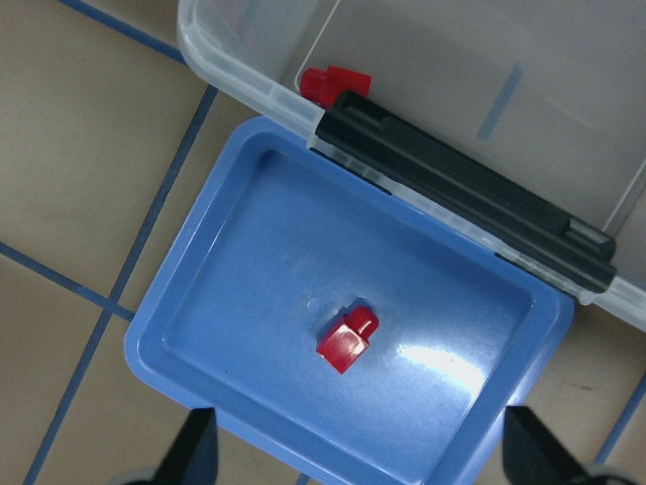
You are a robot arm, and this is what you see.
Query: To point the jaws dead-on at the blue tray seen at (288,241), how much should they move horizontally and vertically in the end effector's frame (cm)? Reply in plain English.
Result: The alignment correction needed for the blue tray seen at (288,241) in gripper coordinates is 4.7 centimetres to the left and 3.1 centimetres up.
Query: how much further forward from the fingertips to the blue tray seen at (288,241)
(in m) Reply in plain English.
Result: The approach-axis offset between the TCP and the blue tray seen at (288,241) is 0.276 metres.
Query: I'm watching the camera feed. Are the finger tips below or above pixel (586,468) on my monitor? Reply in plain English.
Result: In the camera image, the finger tips are above pixel (586,468).
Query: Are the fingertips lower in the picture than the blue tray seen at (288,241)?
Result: Yes.
